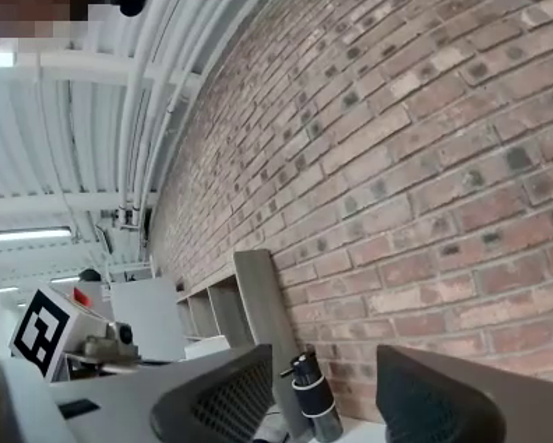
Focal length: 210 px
| point (506,257) depth value (meters) | 0.215 |
| direct distance point (506,257)–point (147,218) (meters) | 3.836 |
| point (340,343) compared to point (147,218), nearer | point (340,343) |
| camera depth of point (415,76) (meters) | 0.338 |
